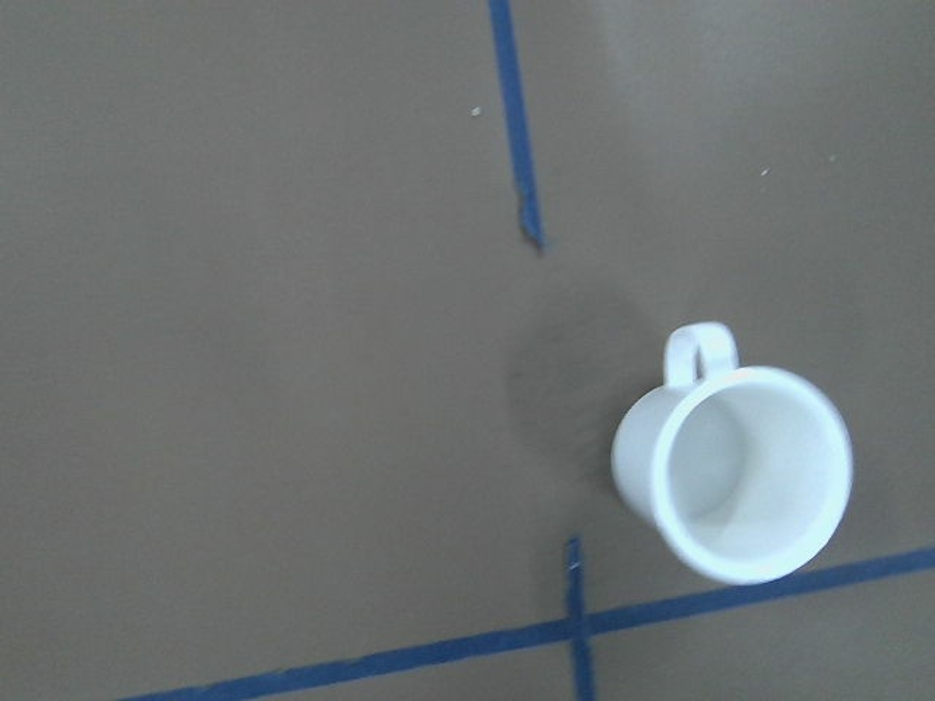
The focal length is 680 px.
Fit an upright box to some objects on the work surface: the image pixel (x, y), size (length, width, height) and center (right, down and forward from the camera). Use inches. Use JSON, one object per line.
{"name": "white mug", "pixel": [744, 473], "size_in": [3.6, 3.4, 2.3], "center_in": [4.4, 1.9, 11.7]}

